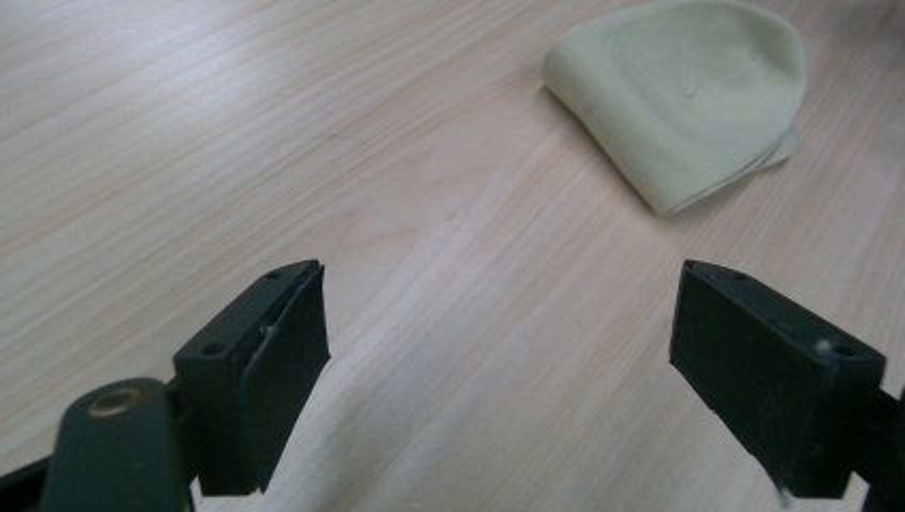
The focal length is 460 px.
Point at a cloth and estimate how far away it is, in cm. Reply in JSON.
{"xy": [684, 90], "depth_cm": 19.1}
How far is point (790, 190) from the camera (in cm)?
19.1
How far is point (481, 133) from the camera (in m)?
0.188
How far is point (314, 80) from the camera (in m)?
0.193
